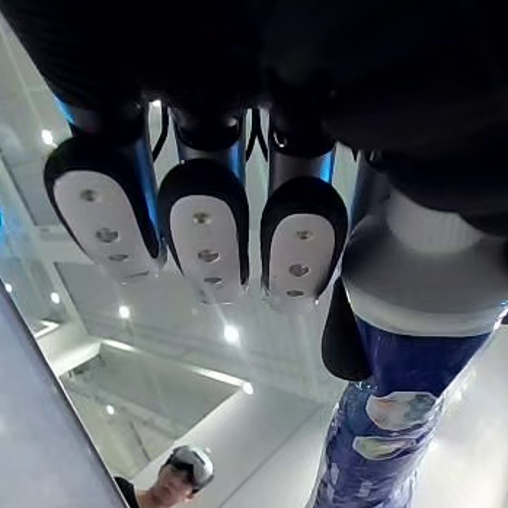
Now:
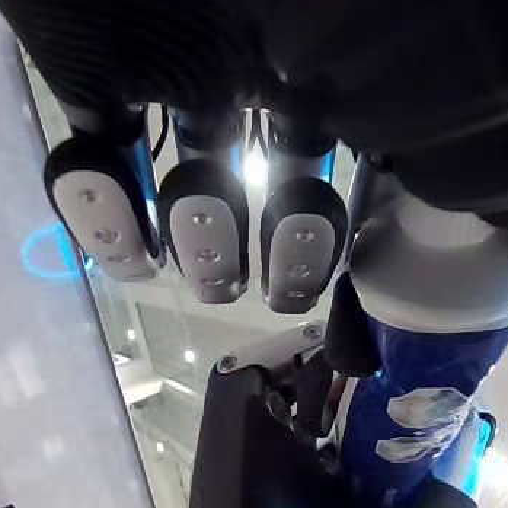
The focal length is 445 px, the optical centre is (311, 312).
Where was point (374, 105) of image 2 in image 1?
on the gripper
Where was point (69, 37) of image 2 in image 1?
on the gripper
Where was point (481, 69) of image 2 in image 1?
on the gripper
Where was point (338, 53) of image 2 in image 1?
on the gripper
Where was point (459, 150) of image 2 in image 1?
on the gripper
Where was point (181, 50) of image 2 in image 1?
on the gripper
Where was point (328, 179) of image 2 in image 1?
on the gripper
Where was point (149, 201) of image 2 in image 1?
on the gripper
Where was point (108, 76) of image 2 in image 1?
on the gripper
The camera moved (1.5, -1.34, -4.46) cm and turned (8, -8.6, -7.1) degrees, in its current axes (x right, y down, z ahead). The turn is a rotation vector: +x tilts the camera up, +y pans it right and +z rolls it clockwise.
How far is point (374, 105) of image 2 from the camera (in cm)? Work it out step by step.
Match in image 1: it moves with the camera, so can't triangulate
Depth by eye ≈ 5.8 cm
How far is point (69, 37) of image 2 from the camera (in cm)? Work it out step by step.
Match in image 1: it moves with the camera, so can't triangulate
Depth by eye ≈ 5.9 cm
